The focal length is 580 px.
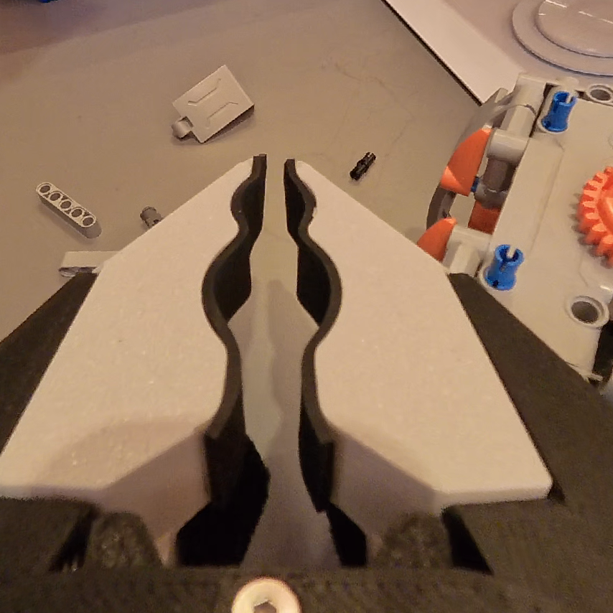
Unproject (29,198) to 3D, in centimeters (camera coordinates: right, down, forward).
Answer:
(-13.1, -5.4, 26.0)

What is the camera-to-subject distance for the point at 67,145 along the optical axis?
10.90 inches

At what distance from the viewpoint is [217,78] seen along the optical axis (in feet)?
0.882

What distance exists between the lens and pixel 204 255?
97mm

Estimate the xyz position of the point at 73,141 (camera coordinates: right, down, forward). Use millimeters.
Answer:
(-120, -87, 279)

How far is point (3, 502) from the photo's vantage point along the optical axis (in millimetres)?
64

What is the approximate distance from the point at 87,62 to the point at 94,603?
32.9 centimetres

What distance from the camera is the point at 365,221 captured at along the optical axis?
107 mm

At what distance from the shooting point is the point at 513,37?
0.305m

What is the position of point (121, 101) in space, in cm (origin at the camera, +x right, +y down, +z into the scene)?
(-10.1, -11.4, 29.3)

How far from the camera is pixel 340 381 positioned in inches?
3.10

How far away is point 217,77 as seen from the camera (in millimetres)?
269

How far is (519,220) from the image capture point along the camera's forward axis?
0.123 meters
